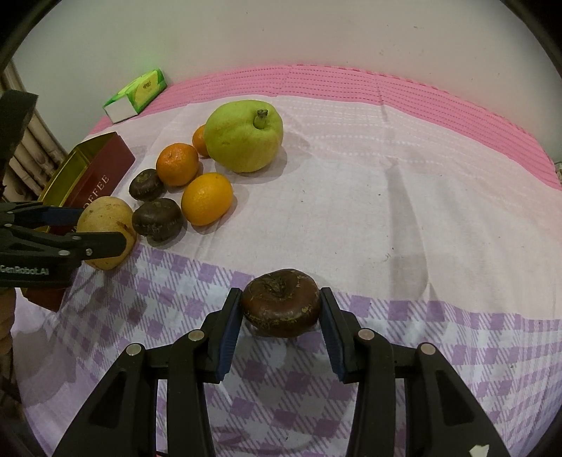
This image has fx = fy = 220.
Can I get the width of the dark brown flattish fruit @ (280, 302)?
3.8 cm
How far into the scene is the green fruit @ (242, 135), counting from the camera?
13.3 cm
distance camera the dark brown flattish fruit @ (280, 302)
9.8 cm
